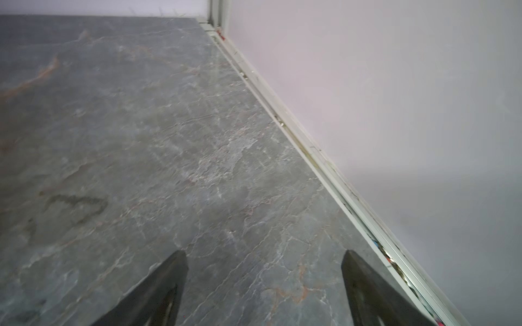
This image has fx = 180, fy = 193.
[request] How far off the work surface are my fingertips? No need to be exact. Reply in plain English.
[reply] I'd estimate 8 centimetres.
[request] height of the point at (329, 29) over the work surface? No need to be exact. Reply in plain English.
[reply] Its height is 10 centimetres.
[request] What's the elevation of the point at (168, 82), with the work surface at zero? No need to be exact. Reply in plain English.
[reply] Its height is 0 centimetres.
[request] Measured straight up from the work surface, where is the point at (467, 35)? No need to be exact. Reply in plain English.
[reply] Its height is 16 centimetres.
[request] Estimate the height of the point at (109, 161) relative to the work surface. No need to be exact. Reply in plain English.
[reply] Its height is 0 centimetres.
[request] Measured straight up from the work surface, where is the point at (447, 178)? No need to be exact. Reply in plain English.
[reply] It's 7 centimetres up.
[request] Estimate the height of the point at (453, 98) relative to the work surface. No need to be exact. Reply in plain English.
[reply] It's 12 centimetres up.
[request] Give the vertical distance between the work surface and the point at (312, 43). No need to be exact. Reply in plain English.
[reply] Its height is 7 centimetres.
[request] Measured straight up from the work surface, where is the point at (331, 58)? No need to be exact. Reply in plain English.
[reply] It's 8 centimetres up.
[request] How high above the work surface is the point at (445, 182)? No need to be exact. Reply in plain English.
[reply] Its height is 7 centimetres.
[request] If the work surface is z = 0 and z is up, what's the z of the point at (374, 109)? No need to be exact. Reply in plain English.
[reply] It's 7 centimetres up.
